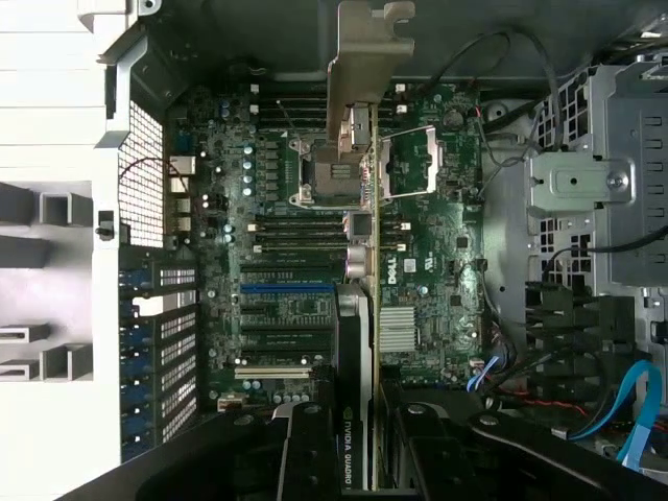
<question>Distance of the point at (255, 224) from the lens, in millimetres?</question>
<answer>~394 millimetres.</answer>
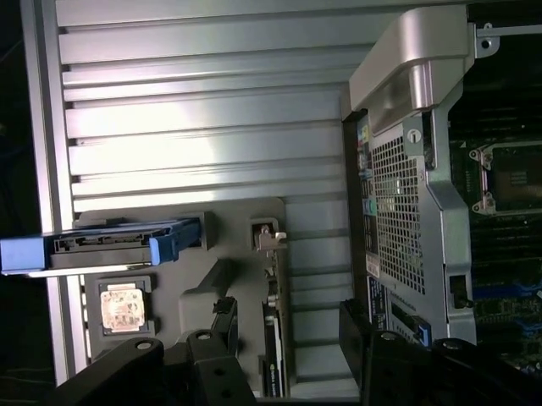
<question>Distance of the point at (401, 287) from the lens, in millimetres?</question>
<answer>~261 millimetres.</answer>
